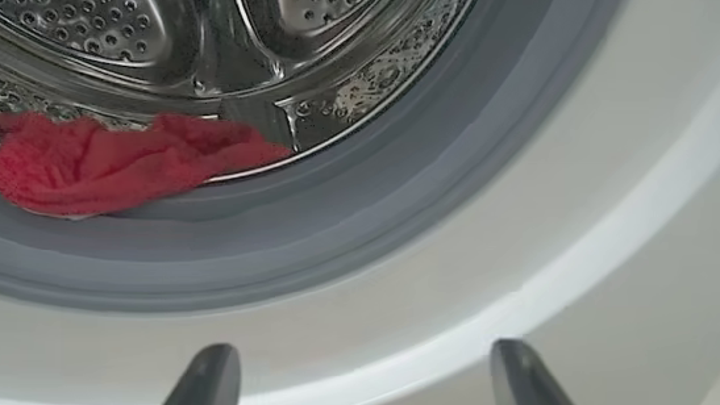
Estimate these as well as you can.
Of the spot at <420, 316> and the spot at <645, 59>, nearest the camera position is the spot at <645, 59>.
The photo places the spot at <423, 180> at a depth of 27.0cm.
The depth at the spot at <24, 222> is 25.1cm.
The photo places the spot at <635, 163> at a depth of 27.3cm.
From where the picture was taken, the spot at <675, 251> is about 30.9cm away.
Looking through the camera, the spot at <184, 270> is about 26.8cm away.
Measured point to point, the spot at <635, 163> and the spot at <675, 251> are 6.5cm apart.
